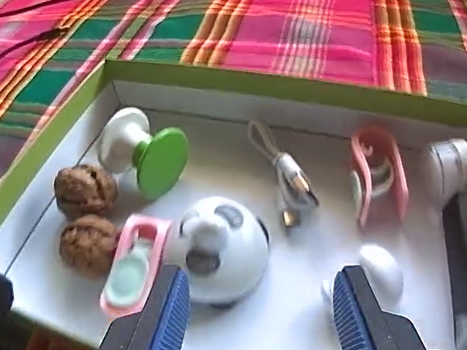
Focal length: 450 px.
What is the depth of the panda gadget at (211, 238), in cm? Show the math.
Real size ≈ 4.2 cm
Opposite edges: (189, 207), (251, 293)
Size in the image = sqrt((251 - 189)^2 + (293 - 207)^2) = 106 px
Distance = focal length * real size / size in the image = 450 * 4.2 / 106 = 17.8 cm
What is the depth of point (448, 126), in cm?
20.0
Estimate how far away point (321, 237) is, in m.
0.190
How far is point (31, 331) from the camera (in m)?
0.165
